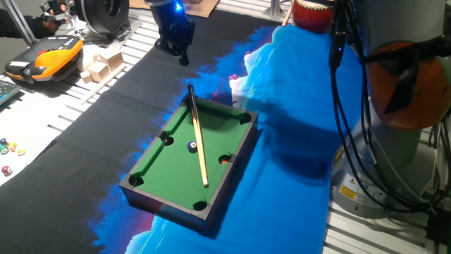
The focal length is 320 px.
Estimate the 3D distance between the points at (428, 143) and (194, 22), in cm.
56.7
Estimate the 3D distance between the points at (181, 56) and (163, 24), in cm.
10.3
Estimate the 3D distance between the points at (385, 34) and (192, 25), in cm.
47.0
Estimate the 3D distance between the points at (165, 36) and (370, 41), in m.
0.45
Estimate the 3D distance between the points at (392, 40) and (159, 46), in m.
0.48
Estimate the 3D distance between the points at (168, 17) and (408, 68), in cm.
48.8
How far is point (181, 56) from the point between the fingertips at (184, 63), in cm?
3.2
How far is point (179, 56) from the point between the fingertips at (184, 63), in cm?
3.5
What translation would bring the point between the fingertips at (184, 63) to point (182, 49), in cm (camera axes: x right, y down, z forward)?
-0.2, -3.0, -2.7
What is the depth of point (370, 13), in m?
0.48
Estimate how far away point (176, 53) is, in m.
0.79
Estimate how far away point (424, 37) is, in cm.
44.7
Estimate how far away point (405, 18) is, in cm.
44.8
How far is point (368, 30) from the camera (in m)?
0.49
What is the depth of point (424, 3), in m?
0.43
